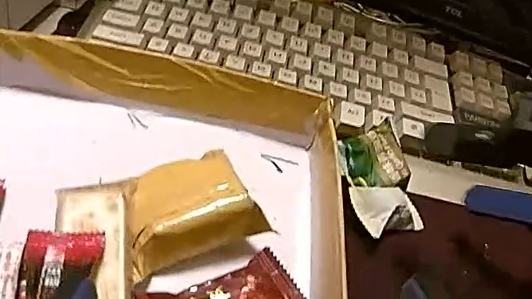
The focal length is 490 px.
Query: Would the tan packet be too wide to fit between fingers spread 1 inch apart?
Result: Yes
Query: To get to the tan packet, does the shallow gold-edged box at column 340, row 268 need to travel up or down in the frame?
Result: Up
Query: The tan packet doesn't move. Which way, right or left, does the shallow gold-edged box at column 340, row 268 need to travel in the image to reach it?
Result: Left
